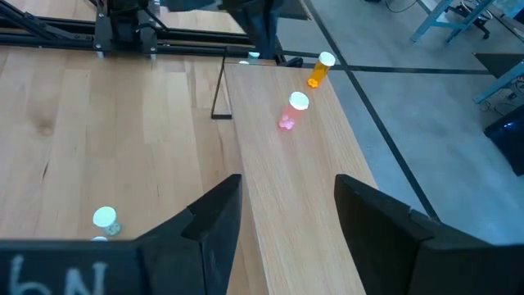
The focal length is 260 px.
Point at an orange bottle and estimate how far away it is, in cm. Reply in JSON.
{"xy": [326, 58], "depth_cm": 43.6}
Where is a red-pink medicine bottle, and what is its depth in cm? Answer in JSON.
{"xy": [299, 101], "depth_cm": 36.1}
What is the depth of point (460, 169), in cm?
199.1
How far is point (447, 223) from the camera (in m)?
1.653
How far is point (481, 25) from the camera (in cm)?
352.4
